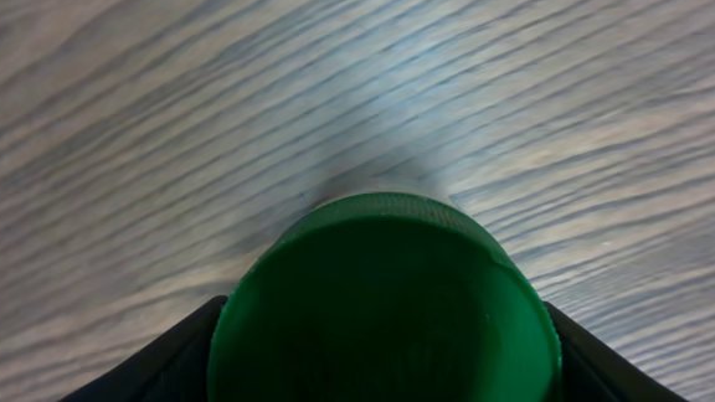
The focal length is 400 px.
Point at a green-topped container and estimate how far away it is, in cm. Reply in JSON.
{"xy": [385, 309], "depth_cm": 7.1}
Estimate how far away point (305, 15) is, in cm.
16.0
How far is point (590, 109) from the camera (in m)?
0.161
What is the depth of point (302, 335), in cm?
7.2
